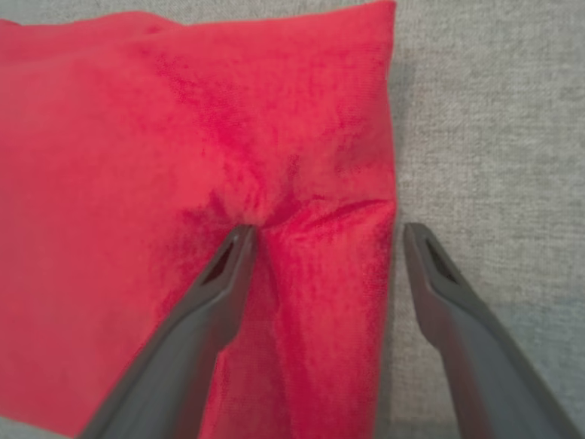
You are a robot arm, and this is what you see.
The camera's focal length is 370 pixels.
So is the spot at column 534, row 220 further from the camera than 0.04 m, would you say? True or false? true
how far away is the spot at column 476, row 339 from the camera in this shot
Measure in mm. about 68 mm
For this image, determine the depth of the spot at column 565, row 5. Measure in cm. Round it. about 9 cm
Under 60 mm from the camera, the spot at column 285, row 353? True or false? false
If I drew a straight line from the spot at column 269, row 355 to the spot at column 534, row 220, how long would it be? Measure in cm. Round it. about 8 cm
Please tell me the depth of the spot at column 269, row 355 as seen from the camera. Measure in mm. about 111 mm
